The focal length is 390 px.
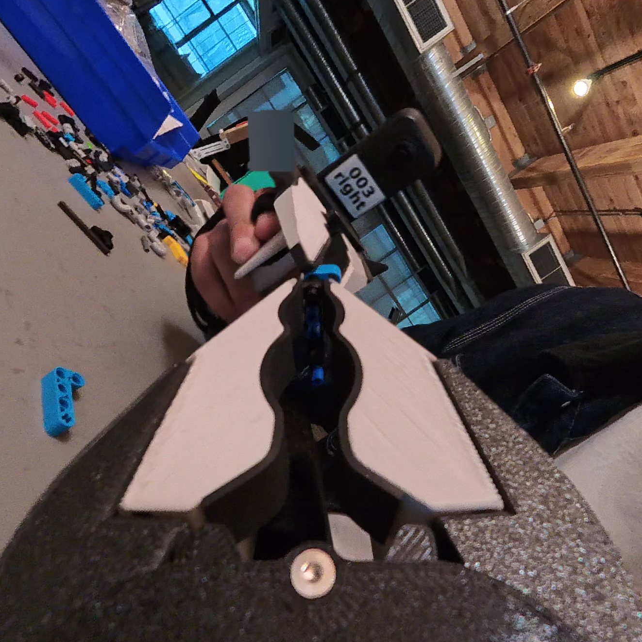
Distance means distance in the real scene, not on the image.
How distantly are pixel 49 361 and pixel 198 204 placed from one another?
71.1 centimetres

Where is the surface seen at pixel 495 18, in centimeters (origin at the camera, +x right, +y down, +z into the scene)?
(151.3, -263.9, 341.8)

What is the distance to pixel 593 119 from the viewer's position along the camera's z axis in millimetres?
3221

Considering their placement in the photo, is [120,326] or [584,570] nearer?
[584,570]

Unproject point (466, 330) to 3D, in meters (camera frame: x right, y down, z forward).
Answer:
(0.166, 0.012, 0.448)

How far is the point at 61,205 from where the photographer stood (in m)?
0.288

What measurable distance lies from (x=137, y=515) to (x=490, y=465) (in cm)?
6.0

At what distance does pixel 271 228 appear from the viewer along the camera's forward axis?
220mm

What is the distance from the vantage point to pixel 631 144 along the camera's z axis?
2940 mm

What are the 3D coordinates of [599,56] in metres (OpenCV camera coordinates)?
(2.027, -1.934, 2.870)

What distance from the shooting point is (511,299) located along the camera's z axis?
0.448 m

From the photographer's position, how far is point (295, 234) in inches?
6.69

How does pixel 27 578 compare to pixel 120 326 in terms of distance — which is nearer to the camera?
pixel 27 578

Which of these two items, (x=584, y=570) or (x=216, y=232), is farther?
(x=216, y=232)

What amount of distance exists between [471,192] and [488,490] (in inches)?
169.25

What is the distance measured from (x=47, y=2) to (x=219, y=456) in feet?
1.968

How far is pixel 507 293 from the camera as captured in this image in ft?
1.544

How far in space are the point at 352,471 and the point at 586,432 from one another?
1.091 ft

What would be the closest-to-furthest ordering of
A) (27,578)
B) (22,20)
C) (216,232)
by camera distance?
1. (27,578)
2. (216,232)
3. (22,20)

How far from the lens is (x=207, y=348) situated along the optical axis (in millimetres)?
98

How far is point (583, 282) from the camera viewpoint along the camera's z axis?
13.514 ft

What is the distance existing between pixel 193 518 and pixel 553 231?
5.169 m

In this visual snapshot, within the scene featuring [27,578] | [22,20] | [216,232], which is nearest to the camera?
[27,578]
